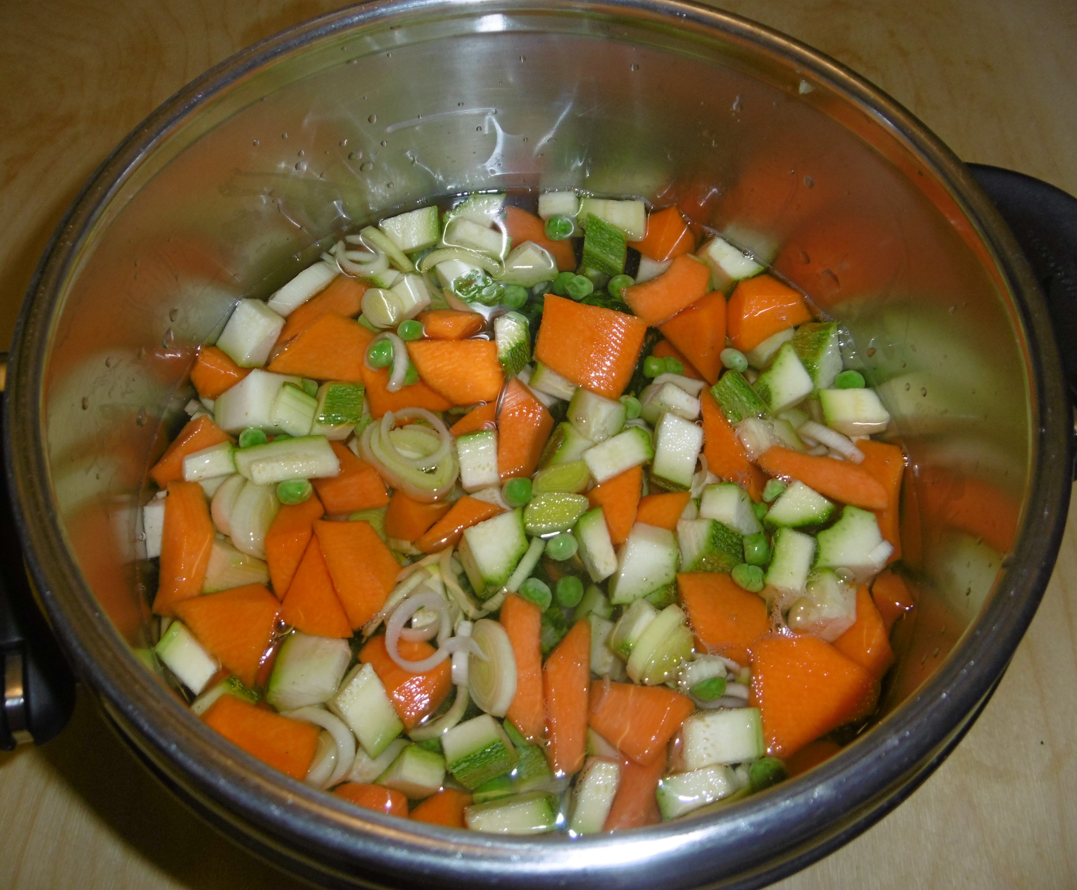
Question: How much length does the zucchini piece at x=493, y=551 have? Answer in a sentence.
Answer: Physically, the zucchini piece at x=493, y=551 is about 1.1 in in length.

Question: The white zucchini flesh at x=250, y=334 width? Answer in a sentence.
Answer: From the image, the width of the white zucchini flesh at x=250, y=334 is estimated at 0.8 in.

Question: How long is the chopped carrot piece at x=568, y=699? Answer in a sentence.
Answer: The estimated length of the chopped carrot piece at x=568, y=699 is 1.5 in.

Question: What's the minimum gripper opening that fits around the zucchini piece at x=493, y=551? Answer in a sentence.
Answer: The width of the zucchini piece at x=493, y=551 is 0.6 in.

